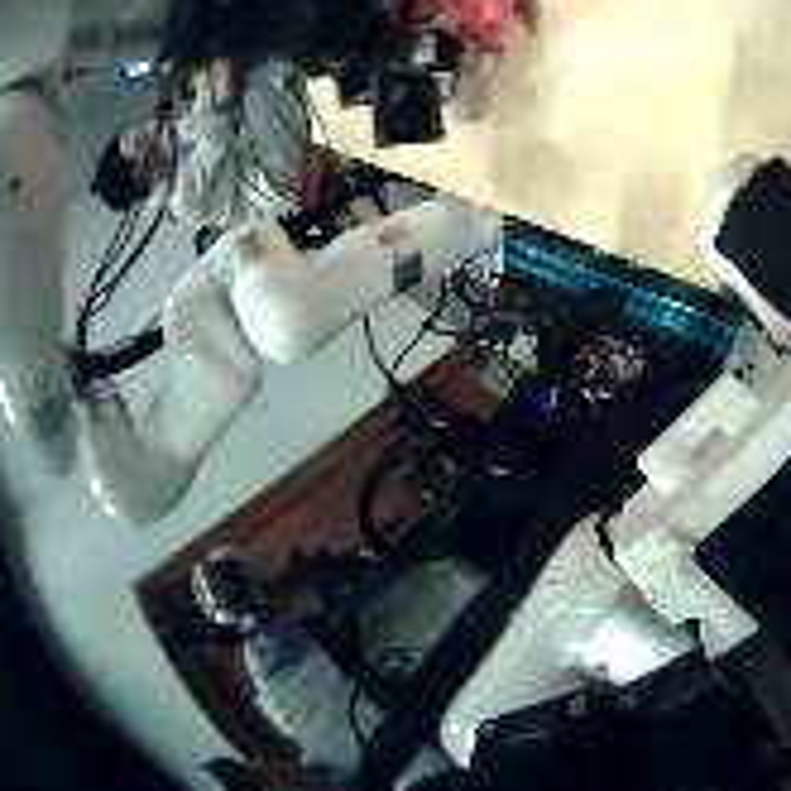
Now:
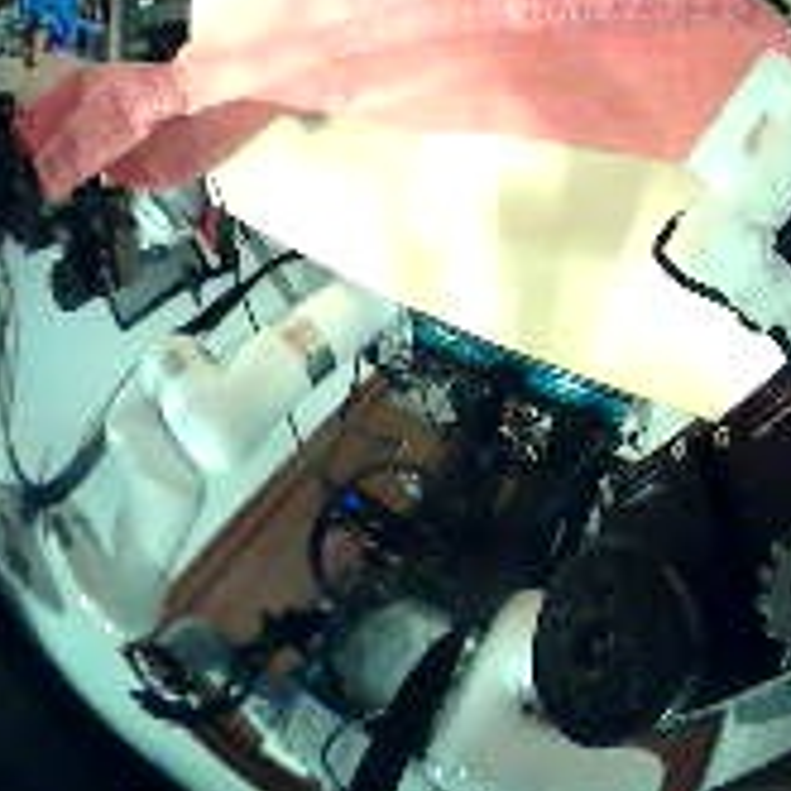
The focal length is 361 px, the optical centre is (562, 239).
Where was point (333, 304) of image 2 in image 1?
[429, 217]
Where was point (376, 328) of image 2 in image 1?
[468, 251]
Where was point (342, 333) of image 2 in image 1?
[434, 247]
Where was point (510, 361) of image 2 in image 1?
[607, 283]
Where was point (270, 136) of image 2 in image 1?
hidden
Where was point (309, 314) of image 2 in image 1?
[403, 221]
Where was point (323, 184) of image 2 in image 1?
hidden
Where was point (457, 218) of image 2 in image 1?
[568, 101]
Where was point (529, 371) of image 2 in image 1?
[628, 296]
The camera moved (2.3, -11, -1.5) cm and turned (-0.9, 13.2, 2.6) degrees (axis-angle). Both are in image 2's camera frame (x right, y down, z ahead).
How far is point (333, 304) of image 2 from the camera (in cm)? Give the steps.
Same point in image 1: (429, 217)
Lens distortion: too large to triangulate
Depth ≈ 40.9 cm
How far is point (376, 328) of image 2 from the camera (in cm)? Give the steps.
Same point in image 1: (468, 251)
Lens distortion: too large to triangulate
Depth ≈ 44.7 cm
